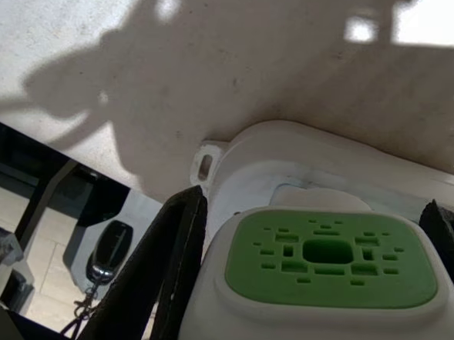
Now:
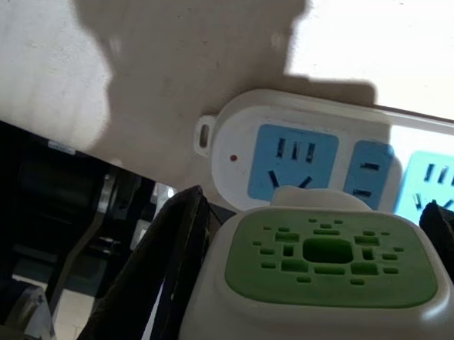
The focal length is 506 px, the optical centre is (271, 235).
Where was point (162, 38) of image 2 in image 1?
[164, 37]
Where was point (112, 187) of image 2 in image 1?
hidden
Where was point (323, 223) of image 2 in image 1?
on the gripper
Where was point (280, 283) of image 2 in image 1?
on the gripper
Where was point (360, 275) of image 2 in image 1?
on the gripper
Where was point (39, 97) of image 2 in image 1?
out of view
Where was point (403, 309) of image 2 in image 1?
on the gripper
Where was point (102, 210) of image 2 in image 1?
hidden
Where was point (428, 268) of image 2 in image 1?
on the gripper
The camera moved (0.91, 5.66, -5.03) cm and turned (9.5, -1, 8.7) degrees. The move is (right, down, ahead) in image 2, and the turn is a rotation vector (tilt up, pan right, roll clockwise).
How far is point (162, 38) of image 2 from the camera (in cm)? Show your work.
In image 1: (164, 37)
Lens distortion: small
With the camera's turn undone = (164, 37) rotated by (-9.5, 1, -8.7) degrees = (157, 145)
Disparity in y = 145 − 38 = 107 px
Pixels from centre = 145 − 235 = -90 px
Depth = (focal length × move down − pixels from centre × move ahead) ÷ disparity = (506 × 5.66 − (-90) × (-5.03)) ÷ 107 = (2863.96 − 452.7) ÷ 107 = 2411.26 ÷ 107 = 22.5 cm
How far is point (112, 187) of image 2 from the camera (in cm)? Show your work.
In image 1: hidden, so can't triangulate
Estimated depth ≈ 79.8 cm
